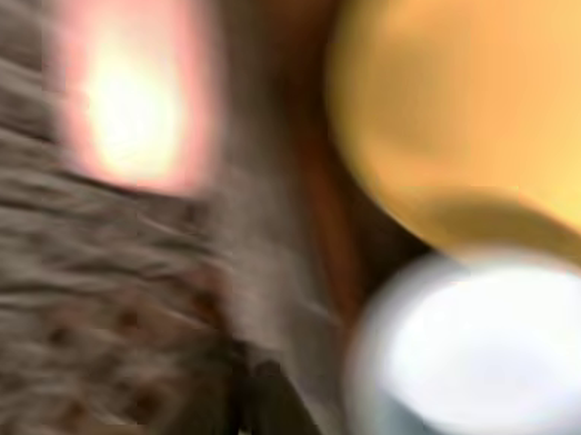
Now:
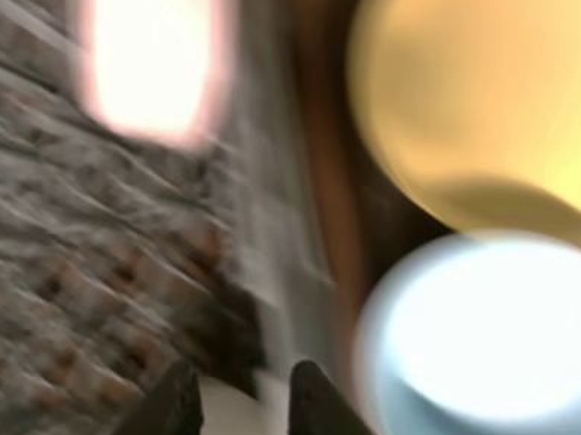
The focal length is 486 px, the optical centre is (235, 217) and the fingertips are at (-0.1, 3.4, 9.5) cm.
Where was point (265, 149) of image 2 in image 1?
[256, 188]
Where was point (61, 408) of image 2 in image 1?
out of view
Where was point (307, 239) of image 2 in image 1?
[308, 278]
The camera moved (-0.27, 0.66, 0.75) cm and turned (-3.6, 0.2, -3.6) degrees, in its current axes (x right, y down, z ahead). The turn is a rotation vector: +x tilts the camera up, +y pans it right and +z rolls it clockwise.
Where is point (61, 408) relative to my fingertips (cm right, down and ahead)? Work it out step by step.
Same point in image 1: out of view, so can't triangulate
Estimated depth ≈ 30.7 cm
Right of the camera ≈ -11.1 cm
Down from the camera ≈ 12.2 cm
From the fingertips = (right, down, depth) − fingertips = (-11.1, 12.2, 30.7) − (-0.1, 3.4, 9.5) = (-11.0, 8.8, 21.2) cm
Would the fingertips close on that exact spot? no
